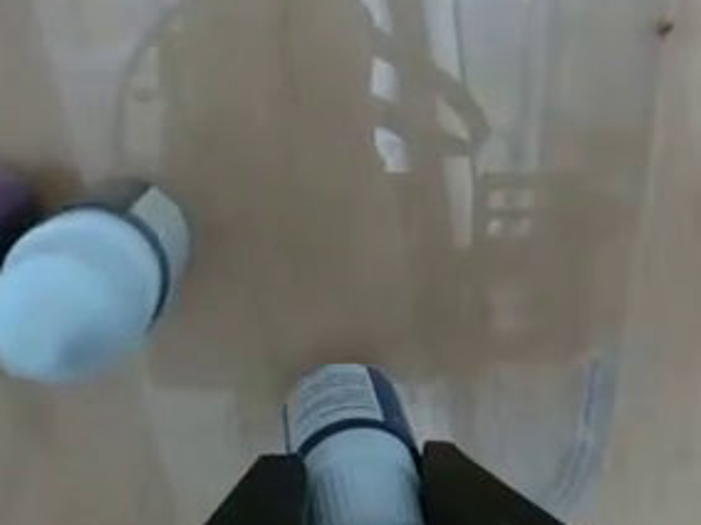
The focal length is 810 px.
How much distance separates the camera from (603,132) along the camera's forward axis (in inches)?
5.16

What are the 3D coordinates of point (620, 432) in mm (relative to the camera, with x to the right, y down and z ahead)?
(48, 31, 144)

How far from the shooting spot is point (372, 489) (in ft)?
0.30

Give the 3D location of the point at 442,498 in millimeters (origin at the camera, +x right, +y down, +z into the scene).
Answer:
(10, 26, 85)

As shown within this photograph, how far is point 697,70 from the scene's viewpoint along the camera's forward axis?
0.429 feet

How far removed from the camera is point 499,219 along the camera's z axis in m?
0.13

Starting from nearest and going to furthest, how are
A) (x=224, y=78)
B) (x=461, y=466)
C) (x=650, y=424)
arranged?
(x=461, y=466) → (x=224, y=78) → (x=650, y=424)

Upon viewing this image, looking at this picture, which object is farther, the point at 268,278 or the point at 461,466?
the point at 268,278

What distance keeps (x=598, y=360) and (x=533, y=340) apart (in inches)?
0.49

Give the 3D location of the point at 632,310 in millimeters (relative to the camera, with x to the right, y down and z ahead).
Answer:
(47, 9, 139)

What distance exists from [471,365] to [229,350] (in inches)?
1.62

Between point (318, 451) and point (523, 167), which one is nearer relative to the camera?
point (318, 451)

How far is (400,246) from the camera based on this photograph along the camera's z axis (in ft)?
0.43

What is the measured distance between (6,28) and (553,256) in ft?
0.30

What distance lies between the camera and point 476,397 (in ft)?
0.45

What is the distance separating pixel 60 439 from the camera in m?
0.13

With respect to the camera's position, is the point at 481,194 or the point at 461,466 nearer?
the point at 461,466

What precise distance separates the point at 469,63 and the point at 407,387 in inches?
2.08

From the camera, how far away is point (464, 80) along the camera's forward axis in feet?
0.41

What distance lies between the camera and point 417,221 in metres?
0.13

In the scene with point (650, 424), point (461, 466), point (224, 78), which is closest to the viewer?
point (461, 466)
